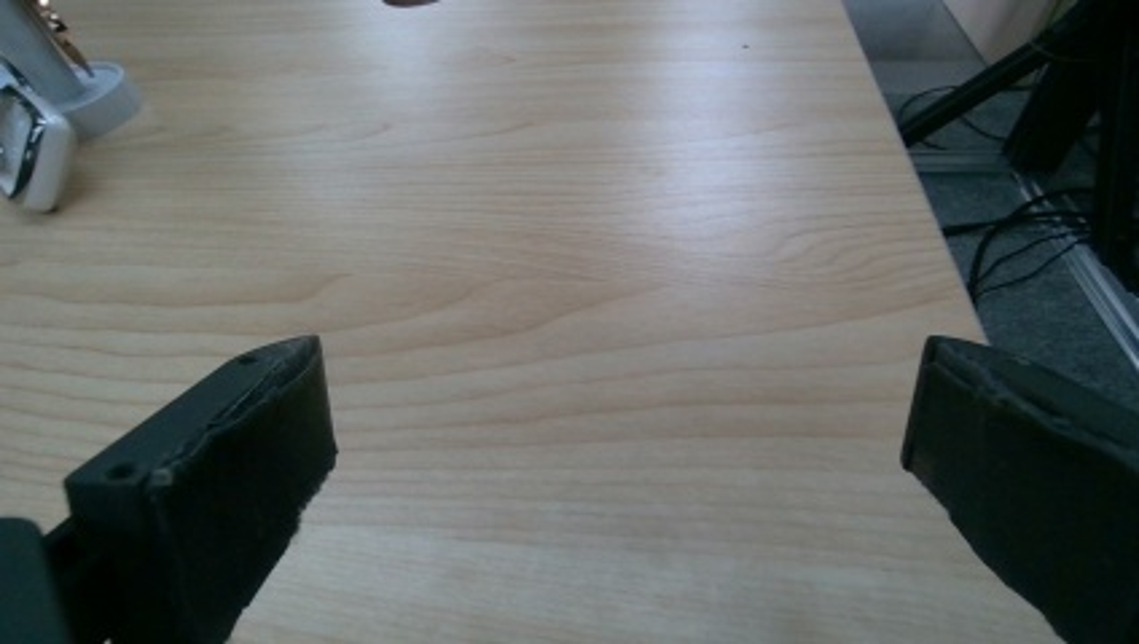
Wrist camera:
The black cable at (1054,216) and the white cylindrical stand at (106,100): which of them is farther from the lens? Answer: From the camera's viewpoint, the farther of the black cable at (1054,216) and the white cylindrical stand at (106,100) is the black cable.
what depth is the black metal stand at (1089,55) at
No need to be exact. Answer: In camera coordinates, the black metal stand at (1089,55) has a depth of 1.03m.
